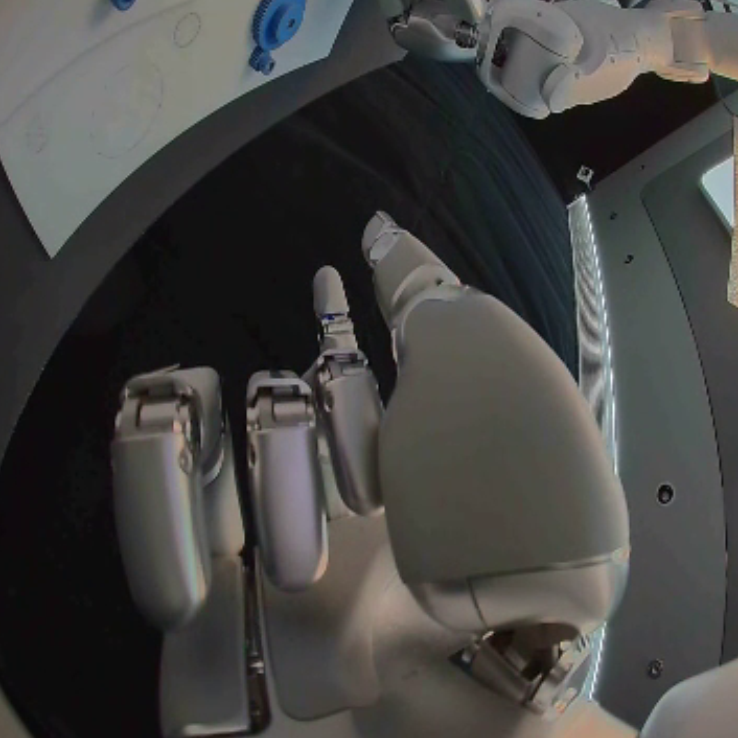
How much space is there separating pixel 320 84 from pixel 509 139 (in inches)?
76.03

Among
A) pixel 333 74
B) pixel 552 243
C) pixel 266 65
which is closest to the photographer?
pixel 266 65

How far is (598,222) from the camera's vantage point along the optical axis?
191.3cm

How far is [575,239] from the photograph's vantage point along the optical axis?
6.964 feet

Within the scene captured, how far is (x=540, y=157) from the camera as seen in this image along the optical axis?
2148 mm

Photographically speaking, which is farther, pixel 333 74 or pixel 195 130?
pixel 333 74

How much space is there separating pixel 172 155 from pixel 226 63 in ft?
0.299

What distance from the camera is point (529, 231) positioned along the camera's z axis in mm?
1514

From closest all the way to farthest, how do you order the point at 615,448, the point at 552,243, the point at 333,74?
the point at 333,74, the point at 615,448, the point at 552,243

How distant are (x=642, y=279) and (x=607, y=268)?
365mm

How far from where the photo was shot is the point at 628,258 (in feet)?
5.022

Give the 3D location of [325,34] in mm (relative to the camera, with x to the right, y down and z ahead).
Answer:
(-67, -339, 257)

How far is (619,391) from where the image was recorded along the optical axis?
4.349 ft

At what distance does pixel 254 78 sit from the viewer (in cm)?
22.6

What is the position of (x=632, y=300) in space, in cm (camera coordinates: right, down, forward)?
(187.2, -36.7, 142.1)

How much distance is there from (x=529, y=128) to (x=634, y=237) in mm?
1289

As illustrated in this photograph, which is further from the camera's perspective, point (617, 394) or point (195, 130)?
point (617, 394)

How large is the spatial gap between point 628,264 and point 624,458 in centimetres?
126.1

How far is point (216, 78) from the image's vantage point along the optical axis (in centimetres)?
18.3

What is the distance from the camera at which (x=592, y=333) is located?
166.4 cm

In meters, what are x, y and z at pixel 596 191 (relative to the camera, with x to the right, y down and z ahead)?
(2.319, -1.446, 2.036)

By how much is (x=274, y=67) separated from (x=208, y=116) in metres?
0.088
